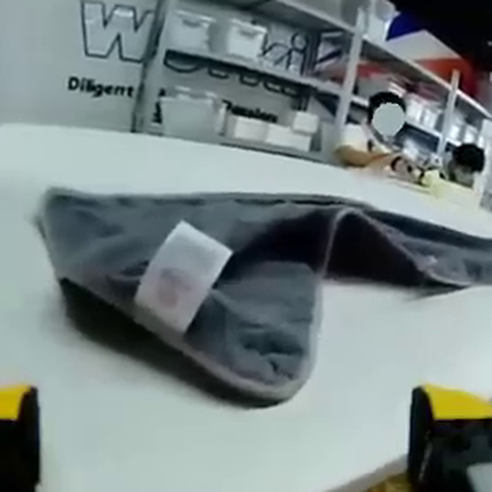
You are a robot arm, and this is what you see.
### Measure the width of the white care label located at (x=189, y=261) from the image. (in inches)
Approximately 1.2 inches

### Need the white care label located at (x=189, y=261)'s length. (in inches)
Approximately 1.8 inches

